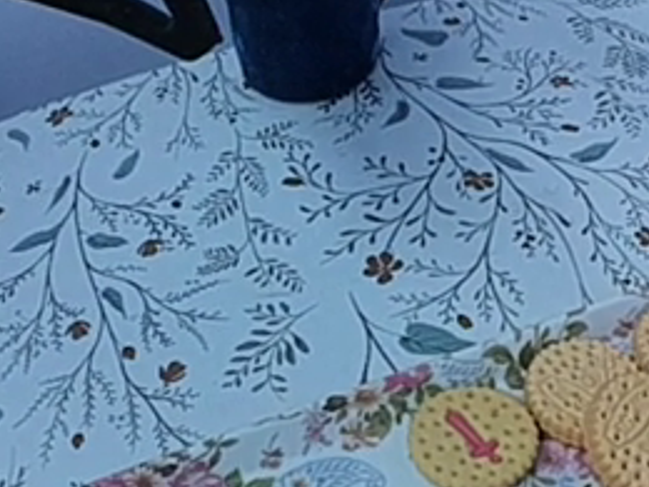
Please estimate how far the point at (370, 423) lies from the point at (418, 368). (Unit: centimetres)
2.8 cm
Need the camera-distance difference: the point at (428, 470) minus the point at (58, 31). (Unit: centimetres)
-27.2 cm
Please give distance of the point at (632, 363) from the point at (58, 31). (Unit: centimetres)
44.2 cm
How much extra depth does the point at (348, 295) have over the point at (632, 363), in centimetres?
6.3 cm
